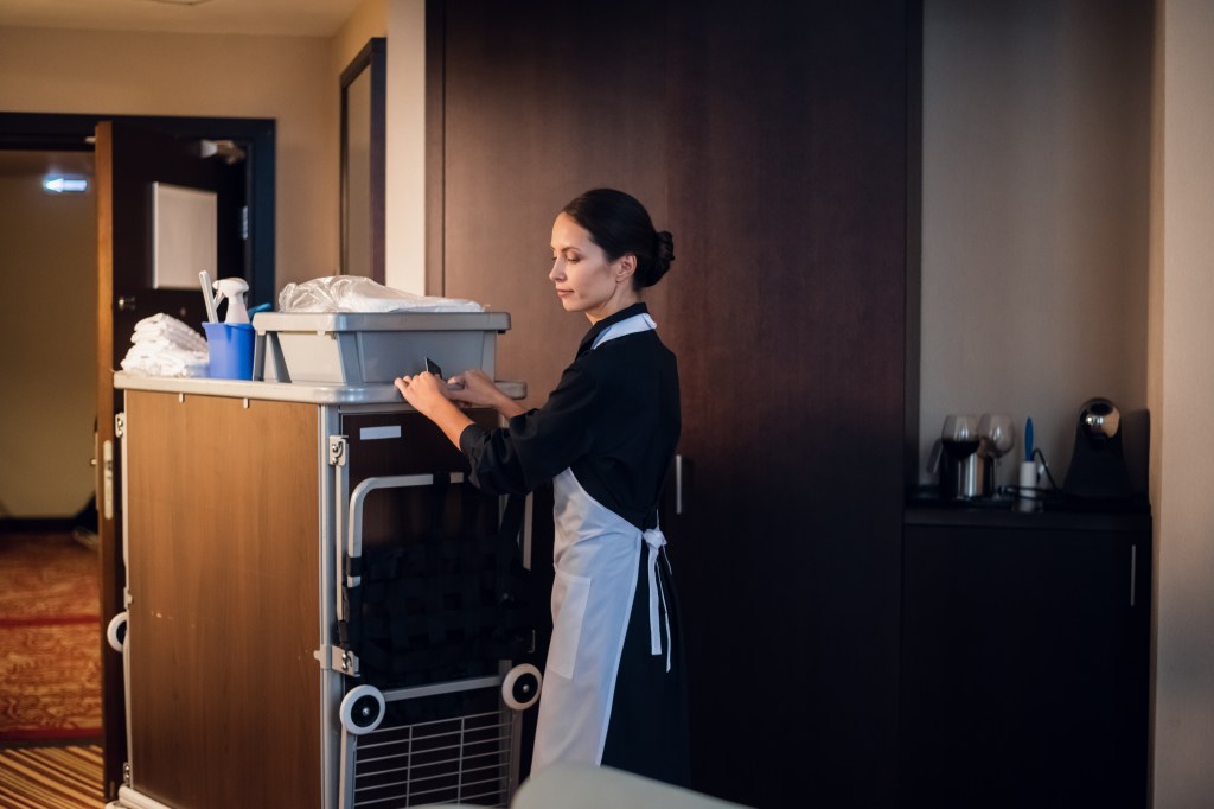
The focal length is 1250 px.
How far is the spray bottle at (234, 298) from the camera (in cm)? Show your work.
Edge pixels: (231, 277), (231, 324)
Physical size ≈ 10.0 cm
Size in the image = 324 − 277 = 47 px
Distance = focal length × physical size ÷ size in the image = 1250 × 10.0 ÷ 47 = 266.0 cm
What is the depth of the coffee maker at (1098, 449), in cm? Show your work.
Edge pixels: (1098, 397), (1098, 499)
Physical size ≈ 24.2 cm
Size in the image = 499 − 397 = 102 px
Distance = focal length × physical size ÷ size in the image = 1250 × 24.2 ÷ 102 = 296.6 cm
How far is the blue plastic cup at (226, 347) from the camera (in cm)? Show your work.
Edge pixels: (228, 323), (228, 380)
Physical size ≈ 11.8 cm
Size in the image = 380 − 323 = 57 px
Distance = focal length × physical size ÷ size in the image = 1250 × 11.8 ÷ 57 = 258.8 cm
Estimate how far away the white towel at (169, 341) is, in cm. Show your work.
Edge pixels: (120, 361), (209, 361)
Physical size ≈ 20.1 cm
Size in the image = 209 − 120 = 89 px
Distance = focal length × physical size ÷ size in the image = 1250 × 20.1 ÷ 89 = 282.3 cm
